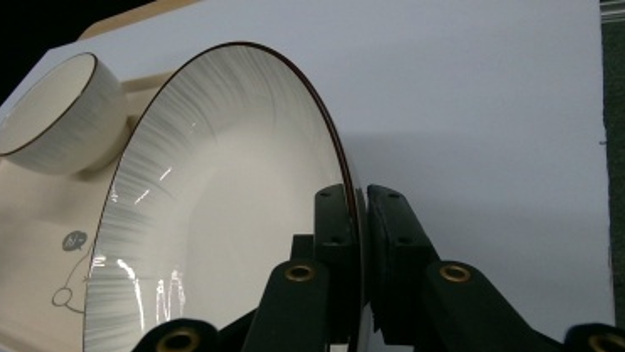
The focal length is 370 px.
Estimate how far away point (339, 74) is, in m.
0.266
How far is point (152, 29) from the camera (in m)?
0.466
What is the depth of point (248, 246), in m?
0.180
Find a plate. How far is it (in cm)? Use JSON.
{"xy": [231, 155], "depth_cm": 19.0}
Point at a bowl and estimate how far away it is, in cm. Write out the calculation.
Location: (63, 130)
Opposite edges: (27, 168), (115, 80)
Span in the image = sqrt((115 - 27)^2 + (168 - 80)^2) = 124 px
Actual span ≈ 9.9 cm
Depth = focal length * actual span / span in the image = 370 * 9.9 / 124 = 29.5 cm
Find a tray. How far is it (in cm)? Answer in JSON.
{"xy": [34, 211], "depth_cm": 35.3}
